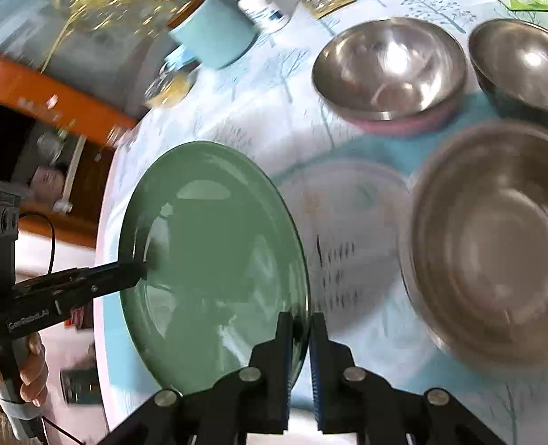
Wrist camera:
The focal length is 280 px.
what depth is the surface at <110, 156> at
A: 431.3 centimetres
B: 744.3 centimetres
C: 249.9 centimetres
D: 144.8 centimetres
Answer: D
Quick check: how far is the surface at <411, 228> from the surface at <168, 352>?
A: 17.0 centimetres
B: 36.1 centimetres
Answer: A
farther from camera: the surface at <99, 365> or the surface at <168, 352>?
A: the surface at <99, 365>
B: the surface at <168, 352>
Answer: A
